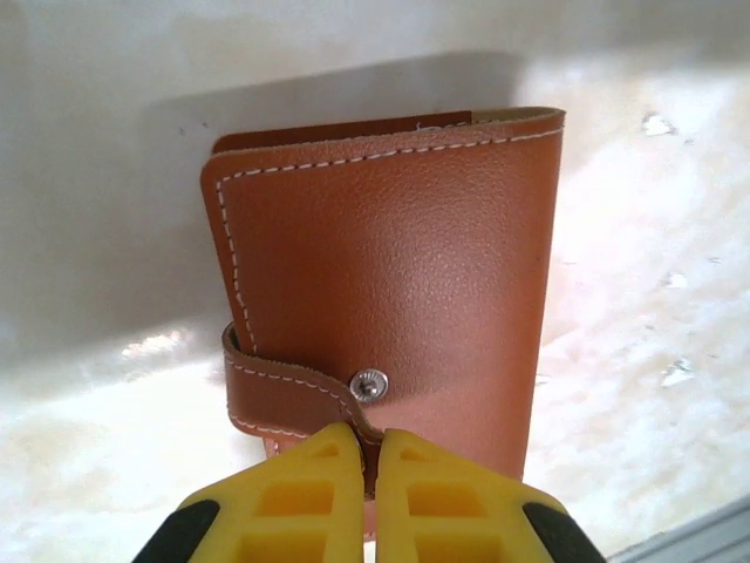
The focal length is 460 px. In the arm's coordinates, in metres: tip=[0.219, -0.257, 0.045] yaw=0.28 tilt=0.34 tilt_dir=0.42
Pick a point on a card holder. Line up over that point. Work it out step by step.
Card holder: at (387, 270)
Where the gripper would land: (354, 418)
Gap right in the picture: about 0.007 m
Gap up in the picture: about 0.035 m
Picture right, in the arm's axes = (cos(yaw), sin(yaw)) = (cos(0.28), sin(0.28)) = (0.961, 0.276)
Picture up, in the arm's axes = (-sin(yaw), cos(yaw)) = (-0.276, 0.961)
Move = gap right * picture right + gap up * picture up = 0.007 * (0.961, 0.276) + 0.035 * (-0.276, 0.961) = (-0.003, 0.036) m
Target = tip + move = (0.219, -0.257) + (-0.003, 0.036) = (0.216, -0.221) m
Distance to move = sqrt((-0.003)^2 + 0.036^2) = 0.036 m
Lined up before the move (within 0.02 m)? 0.036 >= 0.02, so no
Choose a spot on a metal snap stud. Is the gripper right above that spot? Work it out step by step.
Metal snap stud: at (368, 382)
Where the gripper would land: (354, 418)
Gap right in the picture: about 0.003 m
Gap up in the picture: about 0.010 m
Picture right, in the arm's axes = (cos(yaw), sin(yaw)) = (cos(0.28), sin(0.28)) = (0.961, 0.276)
Picture up, in the arm's axes = (-sin(yaw), cos(yaw)) = (-0.276, 0.961)
Move = gap right * picture right + gap up * picture up = 0.003 * (0.961, 0.276) + 0.010 * (-0.276, 0.961) = (0.000, 0.010) m
Target = tip + move = (0.219, -0.257) + (0.000, 0.010) = (0.219, -0.247) m
Distance to move = sqrt(0.000^2 + 0.010^2) = 0.010 m
Lined up (within 0.02 m)? 0.010 < 0.02, so yes
